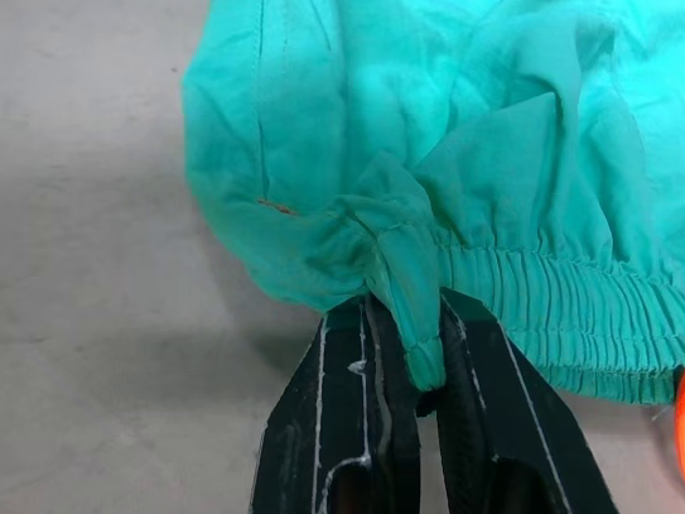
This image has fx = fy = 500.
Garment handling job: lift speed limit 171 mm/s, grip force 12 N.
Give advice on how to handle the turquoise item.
Keep a firm pinch on the gathered edge and move slowly so the soft fabric doesn't slip or snag.
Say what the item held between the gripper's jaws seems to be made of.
It seems to be made of a thin, lightweight woven fabric.
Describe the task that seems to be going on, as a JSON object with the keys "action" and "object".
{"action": "gripping by the edge, perhaps to lift or arrange it", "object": "turquoise garment with a gathered elastic band"}
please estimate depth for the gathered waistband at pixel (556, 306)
0.11 m
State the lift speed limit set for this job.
171 mm/s
